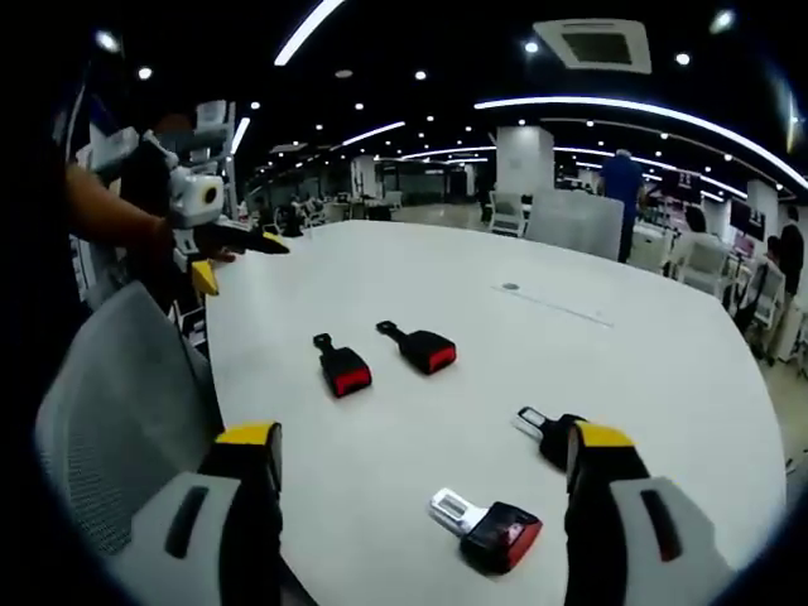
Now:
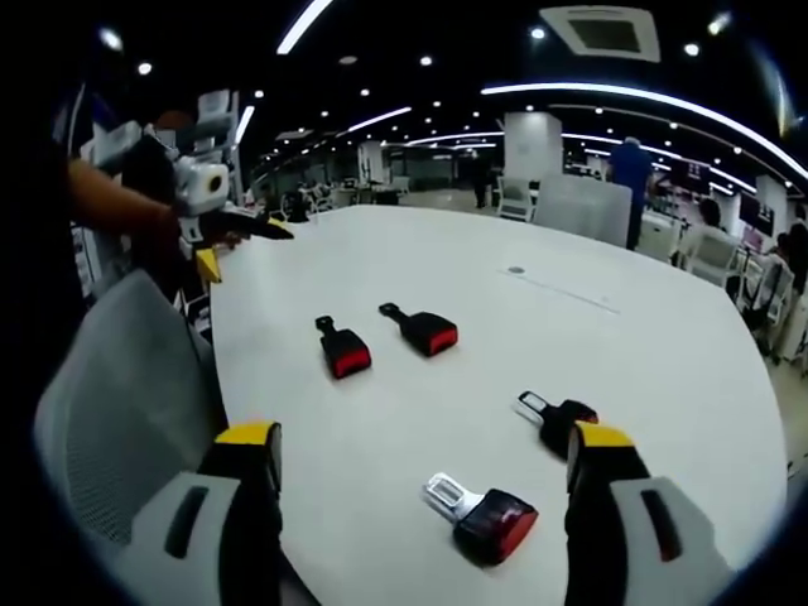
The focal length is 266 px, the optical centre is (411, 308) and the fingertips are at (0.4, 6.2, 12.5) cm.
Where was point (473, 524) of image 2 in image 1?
[480, 537]
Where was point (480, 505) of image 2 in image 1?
[485, 518]
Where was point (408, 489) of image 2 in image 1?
[413, 504]
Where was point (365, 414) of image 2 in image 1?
[367, 432]
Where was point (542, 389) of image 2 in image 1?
[540, 405]
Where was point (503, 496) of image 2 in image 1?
[507, 509]
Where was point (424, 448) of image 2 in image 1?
[427, 462]
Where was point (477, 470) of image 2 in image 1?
[480, 484]
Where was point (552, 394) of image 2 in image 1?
[550, 409]
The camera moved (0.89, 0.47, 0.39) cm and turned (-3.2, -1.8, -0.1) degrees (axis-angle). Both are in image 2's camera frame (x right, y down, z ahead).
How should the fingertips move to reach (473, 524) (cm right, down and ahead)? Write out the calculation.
Match in image 1: (480, 537)
Lens distortion: too large to triangulate
Estimated depth ≈ 12.5 cm
Right of the camera ≈ 4.0 cm
Down from the camera ≈ 13.9 cm
From the fingertips = (right, down, depth) - fingertips = (4.0, 13.9, 12.5) - (0.4, 6.2, 12.5) = (3.6, 7.7, 0.0) cm
Between the fingers? no
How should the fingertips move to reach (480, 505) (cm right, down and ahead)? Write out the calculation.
Match in image 1: (485, 518)
Lens distortion: too large to triangulate
Estimated depth ≈ 13.8 cm
Right of the camera ≈ 4.6 cm
Down from the camera ≈ 13.2 cm
From the fingertips = (right, down, depth) - fingertips = (4.6, 13.2, 13.8) - (0.4, 6.2, 12.5) = (4.2, 7.0, 1.3) cm
Between the fingers? no
